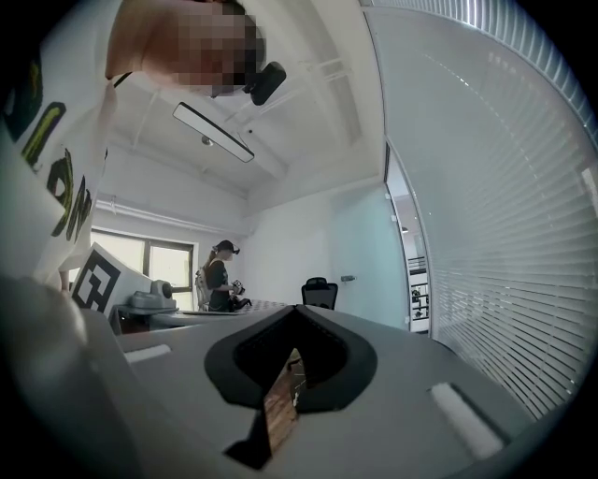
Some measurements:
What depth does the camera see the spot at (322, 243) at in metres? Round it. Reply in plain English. Looks like 2.2 m.
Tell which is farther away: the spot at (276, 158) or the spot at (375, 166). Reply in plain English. The spot at (276, 158) is deeper.
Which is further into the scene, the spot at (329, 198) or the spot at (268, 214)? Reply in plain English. The spot at (268, 214) is further away.
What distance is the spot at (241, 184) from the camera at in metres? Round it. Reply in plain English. The camera is 3.2 m from the spot at (241, 184).
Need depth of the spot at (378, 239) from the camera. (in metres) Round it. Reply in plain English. Close to 1.9 m.
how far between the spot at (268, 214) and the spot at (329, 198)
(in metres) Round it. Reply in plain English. That's roughly 1.3 m.
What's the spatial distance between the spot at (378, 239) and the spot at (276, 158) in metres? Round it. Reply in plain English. It's about 2.5 m.
